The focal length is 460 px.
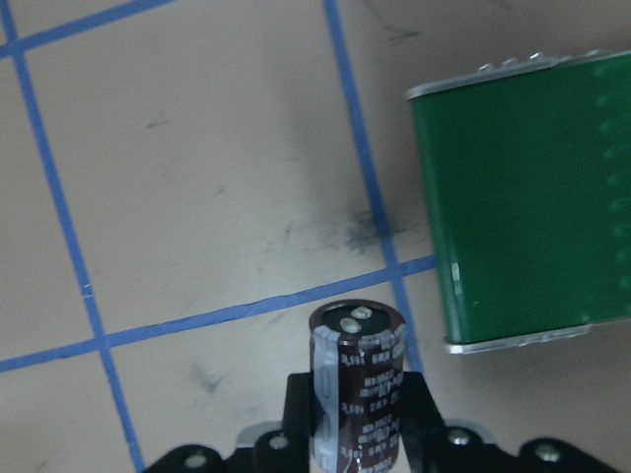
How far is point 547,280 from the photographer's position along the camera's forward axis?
267 mm

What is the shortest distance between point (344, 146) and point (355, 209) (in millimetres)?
48

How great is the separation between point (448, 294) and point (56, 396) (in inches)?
13.08

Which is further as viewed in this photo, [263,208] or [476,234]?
[263,208]

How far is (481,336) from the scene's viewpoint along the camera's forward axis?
272mm

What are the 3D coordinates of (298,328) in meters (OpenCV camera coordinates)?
(-0.017, 0.073, 0.358)

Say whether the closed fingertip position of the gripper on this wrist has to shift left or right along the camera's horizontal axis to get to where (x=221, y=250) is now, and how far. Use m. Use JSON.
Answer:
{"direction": "left", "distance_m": 0.089}

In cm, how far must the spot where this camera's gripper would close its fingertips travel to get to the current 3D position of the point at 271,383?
21.8

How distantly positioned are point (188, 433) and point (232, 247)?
15.9cm

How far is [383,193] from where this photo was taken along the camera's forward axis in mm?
341

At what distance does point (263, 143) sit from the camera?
34.5 centimetres

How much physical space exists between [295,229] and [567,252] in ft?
0.60

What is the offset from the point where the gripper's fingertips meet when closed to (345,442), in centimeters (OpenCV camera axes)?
(-0.4, 0.5, -2.0)

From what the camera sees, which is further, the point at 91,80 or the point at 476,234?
the point at 91,80

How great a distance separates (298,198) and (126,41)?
0.18 m

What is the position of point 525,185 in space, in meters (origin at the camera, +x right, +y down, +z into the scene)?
(0.120, -0.029, 0.266)

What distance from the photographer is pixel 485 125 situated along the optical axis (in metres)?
0.26

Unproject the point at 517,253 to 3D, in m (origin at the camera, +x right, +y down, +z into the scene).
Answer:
(0.116, 0.011, 0.268)

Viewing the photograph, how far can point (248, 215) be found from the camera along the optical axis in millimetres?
352

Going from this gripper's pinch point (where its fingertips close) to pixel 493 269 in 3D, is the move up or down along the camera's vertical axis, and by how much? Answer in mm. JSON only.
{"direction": "up", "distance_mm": 38}

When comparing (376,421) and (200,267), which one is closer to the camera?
(376,421)

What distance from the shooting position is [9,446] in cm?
39.2

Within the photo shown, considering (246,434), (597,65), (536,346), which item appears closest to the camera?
(246,434)

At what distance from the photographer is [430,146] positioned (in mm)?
270

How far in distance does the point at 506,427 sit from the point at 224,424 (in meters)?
0.22

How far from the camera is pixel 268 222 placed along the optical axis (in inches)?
13.81

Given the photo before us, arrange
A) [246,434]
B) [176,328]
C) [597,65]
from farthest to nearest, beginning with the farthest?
[176,328], [597,65], [246,434]
